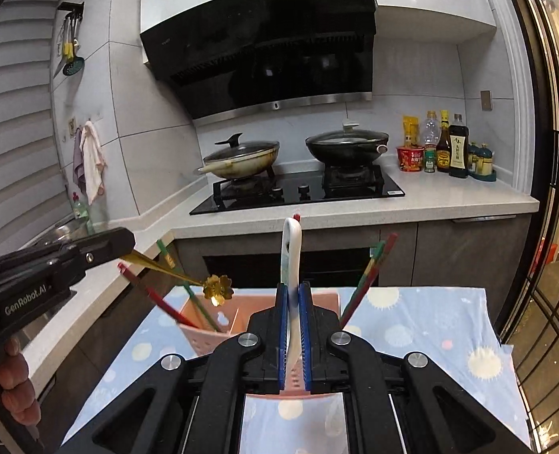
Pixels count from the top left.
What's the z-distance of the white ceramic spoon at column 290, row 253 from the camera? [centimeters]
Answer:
11.1 cm
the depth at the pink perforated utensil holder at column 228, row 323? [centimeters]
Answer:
31.4 cm
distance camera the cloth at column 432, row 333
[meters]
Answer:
0.324 m
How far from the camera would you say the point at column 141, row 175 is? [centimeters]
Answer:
83.3 cm
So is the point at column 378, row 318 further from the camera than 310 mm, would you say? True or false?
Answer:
true
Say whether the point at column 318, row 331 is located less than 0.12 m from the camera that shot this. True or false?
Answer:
true
